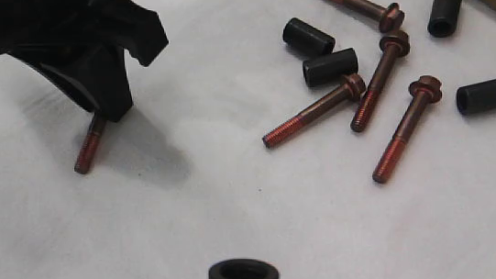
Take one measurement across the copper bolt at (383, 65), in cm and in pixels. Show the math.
True size ≈ 6.9 cm
Edges: (352, 121), (403, 31)
Size in the image = √((403 - 352)² + (121 - 31)²) = 103 px
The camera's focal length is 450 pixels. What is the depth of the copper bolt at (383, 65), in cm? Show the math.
Depth = focal length · true size / size in the image = 450 · 6.9 / 103 = 30.1 cm
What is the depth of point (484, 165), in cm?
26.9
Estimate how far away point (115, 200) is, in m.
0.295
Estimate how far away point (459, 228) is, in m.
0.256
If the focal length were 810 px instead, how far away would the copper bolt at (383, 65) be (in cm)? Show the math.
Depth = focal length · true size / size in the image = 810 · 6.9 / 103 = 54.3 cm
